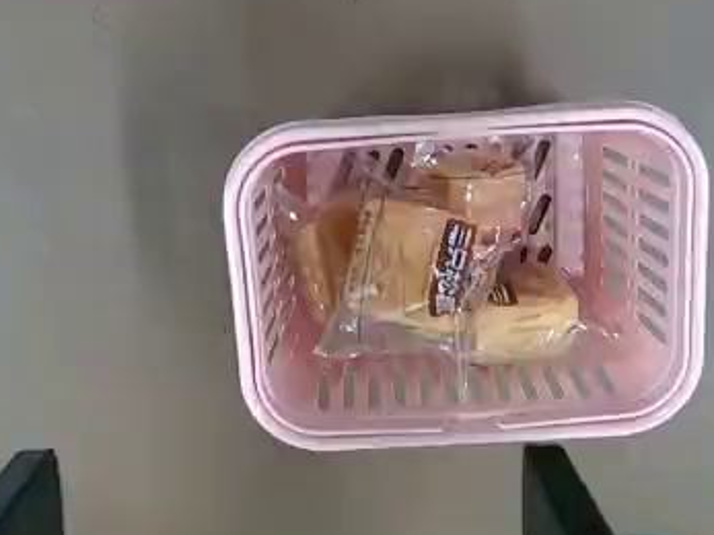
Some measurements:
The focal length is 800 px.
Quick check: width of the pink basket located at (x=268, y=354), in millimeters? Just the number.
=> 190
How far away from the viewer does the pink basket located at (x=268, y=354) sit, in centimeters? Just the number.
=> 48.9
